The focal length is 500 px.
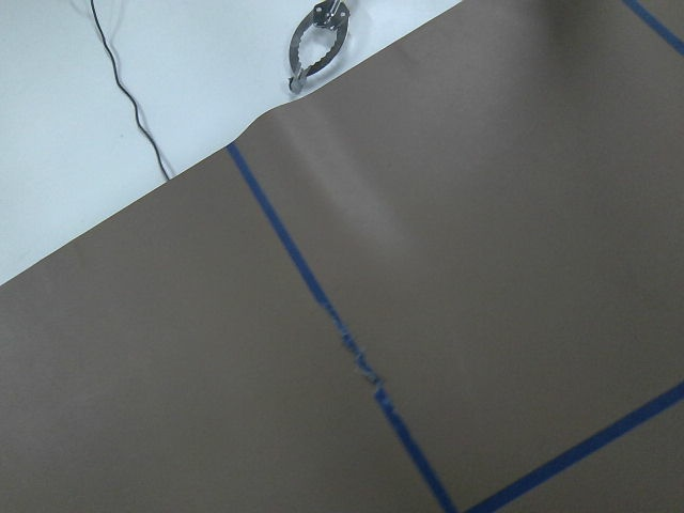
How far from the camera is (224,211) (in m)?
0.48

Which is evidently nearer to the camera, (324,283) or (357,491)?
(357,491)

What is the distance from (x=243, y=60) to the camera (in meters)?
0.67

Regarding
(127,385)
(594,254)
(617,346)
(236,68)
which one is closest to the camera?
(617,346)

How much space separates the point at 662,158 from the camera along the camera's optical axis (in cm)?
41.4

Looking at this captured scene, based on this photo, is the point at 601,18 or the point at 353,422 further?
the point at 601,18

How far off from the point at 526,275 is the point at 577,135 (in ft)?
0.45

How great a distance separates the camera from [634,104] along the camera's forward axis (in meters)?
0.43

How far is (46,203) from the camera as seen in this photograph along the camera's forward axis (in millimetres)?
655

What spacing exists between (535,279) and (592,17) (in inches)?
10.38

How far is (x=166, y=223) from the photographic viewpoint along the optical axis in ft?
1.61

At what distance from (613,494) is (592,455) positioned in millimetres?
28

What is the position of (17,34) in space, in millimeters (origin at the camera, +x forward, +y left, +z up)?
(772, 509, 352)

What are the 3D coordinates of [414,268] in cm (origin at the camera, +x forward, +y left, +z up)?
(42.9, -6.2, -0.8)

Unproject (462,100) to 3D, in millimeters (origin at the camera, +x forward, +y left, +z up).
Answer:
(468, -113, 149)

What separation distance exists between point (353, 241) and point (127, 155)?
0.38 meters

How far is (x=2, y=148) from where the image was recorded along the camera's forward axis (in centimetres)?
70.5

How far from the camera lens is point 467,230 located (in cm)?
42.9

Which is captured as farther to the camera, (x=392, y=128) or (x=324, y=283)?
(x=392, y=128)

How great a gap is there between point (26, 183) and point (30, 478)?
407 millimetres

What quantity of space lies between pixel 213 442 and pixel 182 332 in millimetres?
102

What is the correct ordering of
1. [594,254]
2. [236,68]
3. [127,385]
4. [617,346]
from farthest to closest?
[236,68]
[127,385]
[594,254]
[617,346]

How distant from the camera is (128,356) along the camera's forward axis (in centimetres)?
45.8
